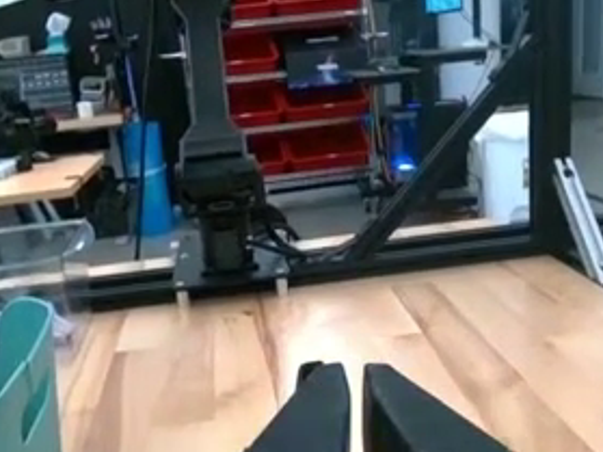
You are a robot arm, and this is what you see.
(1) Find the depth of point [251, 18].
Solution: The range from the camera to point [251, 18] is 160.7 in.
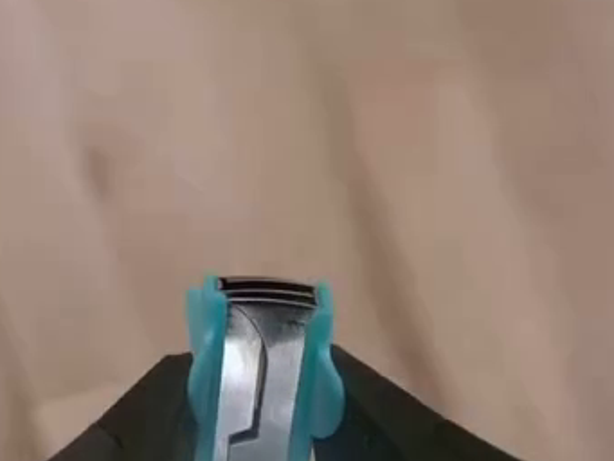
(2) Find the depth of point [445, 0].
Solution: The range from the camera to point [445, 0] is 8.7 in.
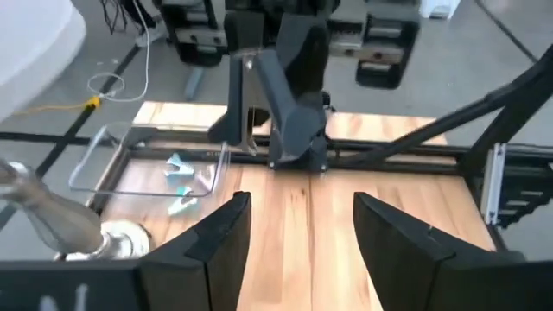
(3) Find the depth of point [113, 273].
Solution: The range from the camera to point [113, 273] is 1.4 in.
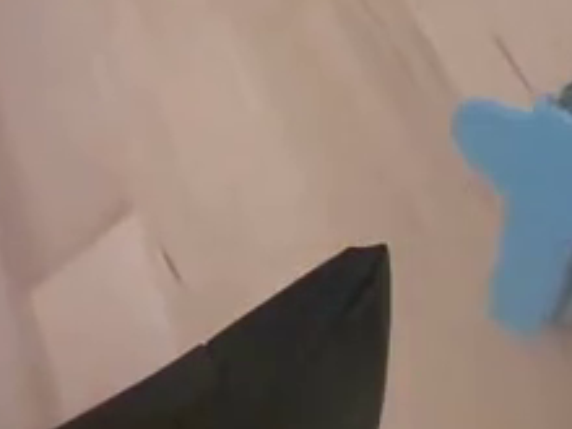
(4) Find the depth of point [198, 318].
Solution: The range from the camera to point [198, 318] is 8.7 in.
